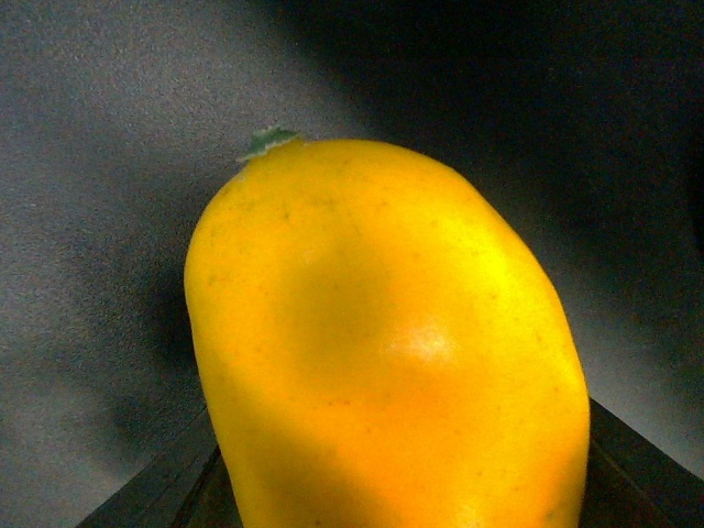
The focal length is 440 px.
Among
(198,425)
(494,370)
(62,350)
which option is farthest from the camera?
(62,350)

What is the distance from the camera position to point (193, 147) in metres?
0.11

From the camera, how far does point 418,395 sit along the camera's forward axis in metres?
0.06

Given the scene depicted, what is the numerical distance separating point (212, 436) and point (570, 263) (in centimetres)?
11.7

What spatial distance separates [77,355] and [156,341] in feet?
0.06

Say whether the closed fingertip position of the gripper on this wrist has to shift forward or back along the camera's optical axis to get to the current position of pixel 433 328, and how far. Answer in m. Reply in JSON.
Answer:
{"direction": "back", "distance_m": 0.039}

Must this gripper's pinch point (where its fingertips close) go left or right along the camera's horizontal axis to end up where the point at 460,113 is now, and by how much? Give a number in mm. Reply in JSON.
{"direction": "right", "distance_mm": 22}

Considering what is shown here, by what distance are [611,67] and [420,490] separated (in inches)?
4.84

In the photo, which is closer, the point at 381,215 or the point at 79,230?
the point at 381,215

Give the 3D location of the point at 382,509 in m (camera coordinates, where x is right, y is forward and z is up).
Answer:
(0.004, 0.057, -0.032)

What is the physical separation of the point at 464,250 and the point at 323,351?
0.082 feet

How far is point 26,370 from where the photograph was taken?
0.349ft

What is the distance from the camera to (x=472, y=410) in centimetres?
6.1

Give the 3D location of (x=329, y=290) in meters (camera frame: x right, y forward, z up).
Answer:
(-0.003, 0.061, -0.003)

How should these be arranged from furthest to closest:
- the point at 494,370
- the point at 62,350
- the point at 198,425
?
1. the point at 62,350
2. the point at 198,425
3. the point at 494,370

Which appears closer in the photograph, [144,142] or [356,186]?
[356,186]

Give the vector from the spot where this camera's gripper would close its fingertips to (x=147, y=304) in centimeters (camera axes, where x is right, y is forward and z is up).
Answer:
(-6.0, 1.0, 1.4)

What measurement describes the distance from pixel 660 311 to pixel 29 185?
0.19 metres

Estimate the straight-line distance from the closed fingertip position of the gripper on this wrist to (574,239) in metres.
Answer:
0.08

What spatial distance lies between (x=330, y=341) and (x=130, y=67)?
0.08m

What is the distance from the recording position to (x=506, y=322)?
6.3 cm

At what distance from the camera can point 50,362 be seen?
10.8 centimetres

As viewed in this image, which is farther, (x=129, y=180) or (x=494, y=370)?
(x=129, y=180)

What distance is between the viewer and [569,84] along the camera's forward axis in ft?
0.40

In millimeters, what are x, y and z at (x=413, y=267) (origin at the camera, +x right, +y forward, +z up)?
(8, 61, 0)

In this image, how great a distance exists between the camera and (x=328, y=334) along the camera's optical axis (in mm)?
61

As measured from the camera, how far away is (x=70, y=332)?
108 millimetres
